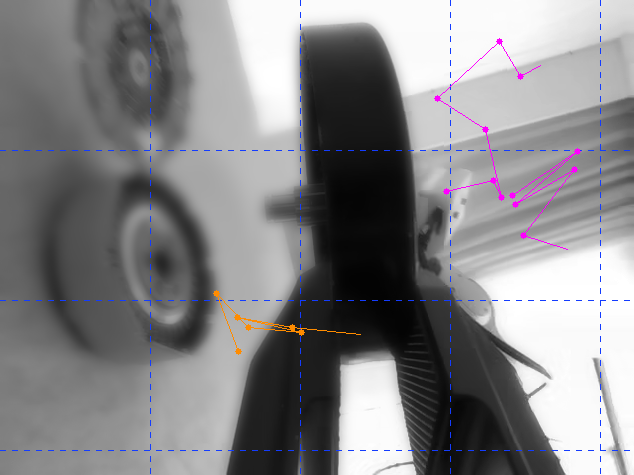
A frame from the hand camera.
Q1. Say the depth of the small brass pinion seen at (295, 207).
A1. 9.8 centimetres

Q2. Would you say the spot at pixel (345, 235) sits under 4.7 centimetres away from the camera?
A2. No

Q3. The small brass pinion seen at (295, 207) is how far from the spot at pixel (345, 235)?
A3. 2.8 centimetres

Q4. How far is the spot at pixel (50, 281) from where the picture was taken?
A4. 14.0 centimetres

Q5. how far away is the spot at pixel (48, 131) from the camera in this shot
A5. 15.6 centimetres

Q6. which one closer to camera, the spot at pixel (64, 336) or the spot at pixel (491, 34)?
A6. The spot at pixel (64, 336)

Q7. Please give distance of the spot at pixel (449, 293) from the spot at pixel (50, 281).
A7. 13.9 centimetres

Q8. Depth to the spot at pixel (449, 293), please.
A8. 8.1 centimetres

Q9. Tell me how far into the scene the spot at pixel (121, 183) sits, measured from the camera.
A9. 16.3 centimetres

